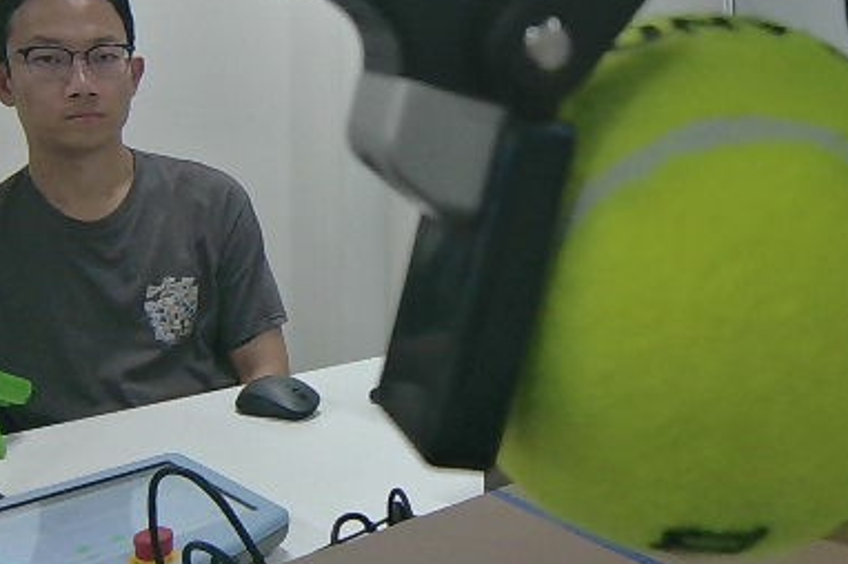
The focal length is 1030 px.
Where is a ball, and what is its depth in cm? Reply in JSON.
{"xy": [762, 278], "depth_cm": 10.6}
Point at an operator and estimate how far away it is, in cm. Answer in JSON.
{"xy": [83, 256], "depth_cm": 139.3}
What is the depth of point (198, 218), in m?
1.494
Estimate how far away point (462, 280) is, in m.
0.107
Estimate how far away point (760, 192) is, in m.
0.107
